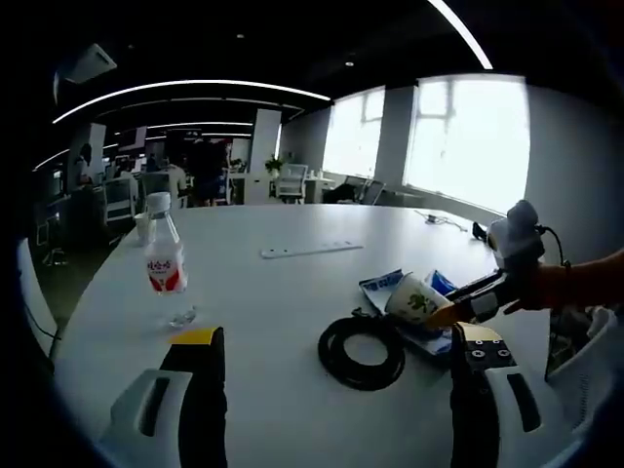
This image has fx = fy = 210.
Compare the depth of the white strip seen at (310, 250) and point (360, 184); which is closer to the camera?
The white strip seen at (310, 250).
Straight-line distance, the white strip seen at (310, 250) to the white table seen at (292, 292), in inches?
Roughly 8 in.
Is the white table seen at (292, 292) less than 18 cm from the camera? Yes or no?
No.
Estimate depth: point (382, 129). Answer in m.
Roughly 2.94 m.
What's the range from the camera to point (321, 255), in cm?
Roughly 50 cm.
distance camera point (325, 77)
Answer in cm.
Roughly 308 cm.
